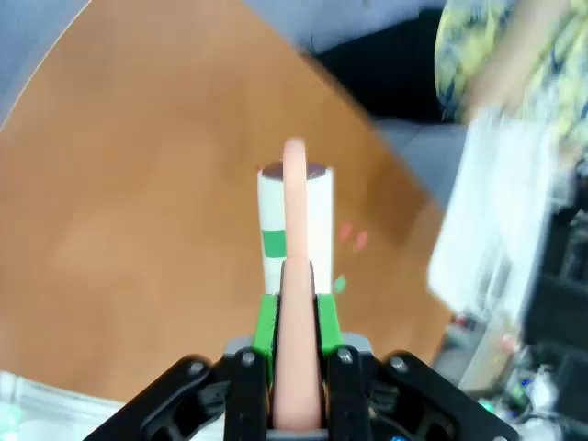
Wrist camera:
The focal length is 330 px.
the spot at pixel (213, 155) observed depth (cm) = 42.1
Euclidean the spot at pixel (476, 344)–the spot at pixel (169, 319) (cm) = 178.2
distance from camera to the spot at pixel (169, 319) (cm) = 42.5
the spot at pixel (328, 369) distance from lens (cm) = 9.6
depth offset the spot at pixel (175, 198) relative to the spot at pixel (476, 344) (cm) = -121.4
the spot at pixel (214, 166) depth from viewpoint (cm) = 42.5
